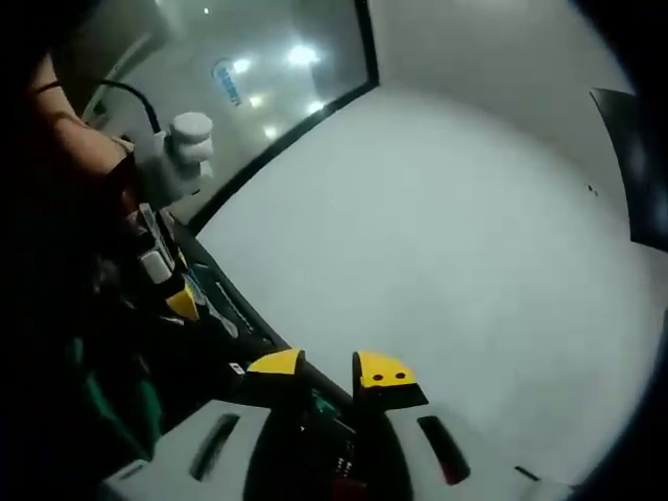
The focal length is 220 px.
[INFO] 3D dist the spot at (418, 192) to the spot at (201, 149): 77.0 cm
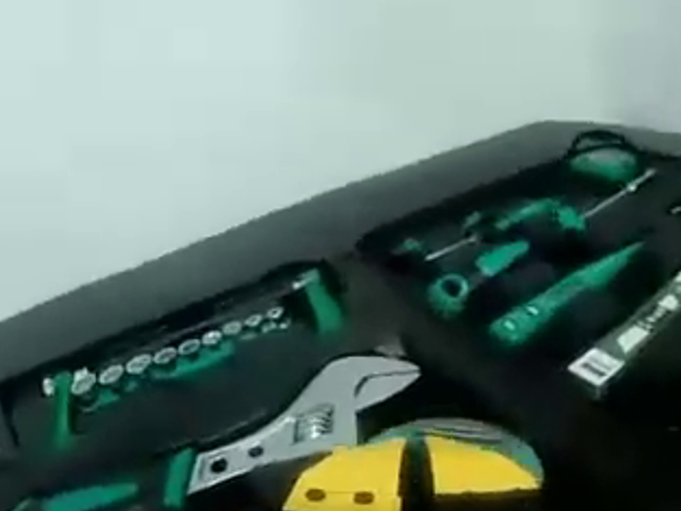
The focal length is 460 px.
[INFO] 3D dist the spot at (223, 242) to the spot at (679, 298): 39.7 cm
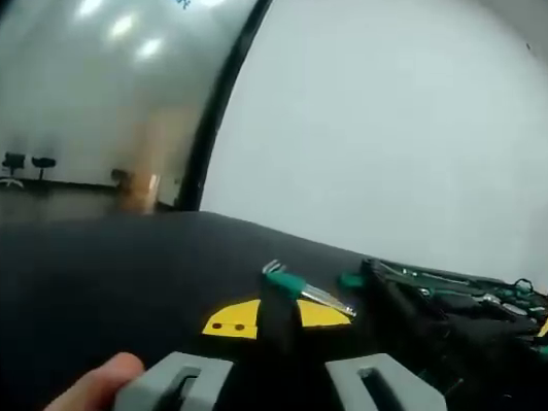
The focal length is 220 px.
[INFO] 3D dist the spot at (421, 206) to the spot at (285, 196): 42.1 cm
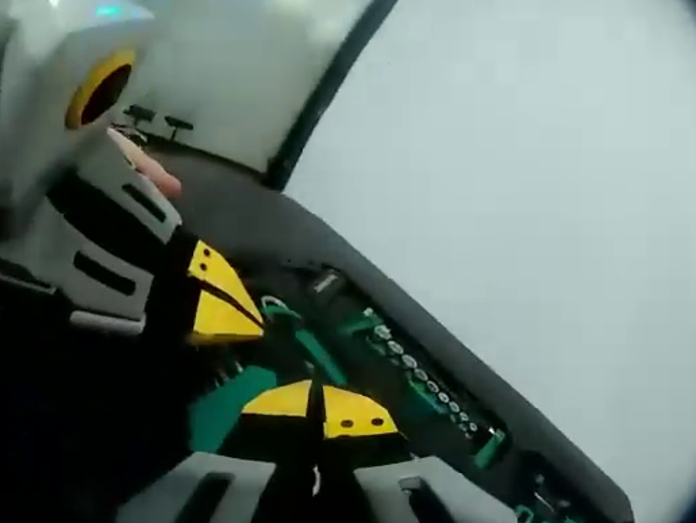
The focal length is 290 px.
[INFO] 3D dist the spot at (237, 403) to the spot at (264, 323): 6.6 cm
